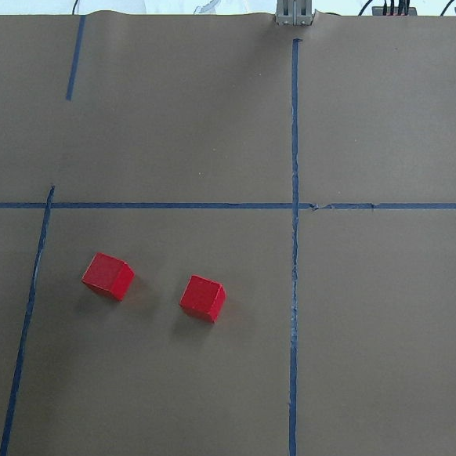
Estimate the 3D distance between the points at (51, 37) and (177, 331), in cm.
62.9
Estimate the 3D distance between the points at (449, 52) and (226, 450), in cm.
79.5
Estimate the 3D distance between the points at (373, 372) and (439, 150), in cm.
40.2
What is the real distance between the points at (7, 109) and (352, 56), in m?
0.62
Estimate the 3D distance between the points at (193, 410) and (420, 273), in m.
0.40
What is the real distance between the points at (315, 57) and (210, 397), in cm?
63.3
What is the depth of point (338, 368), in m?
0.81
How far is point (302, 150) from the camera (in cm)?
93.7
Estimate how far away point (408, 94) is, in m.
0.98
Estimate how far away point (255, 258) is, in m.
0.86
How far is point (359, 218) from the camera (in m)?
0.89
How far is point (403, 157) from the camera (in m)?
0.93
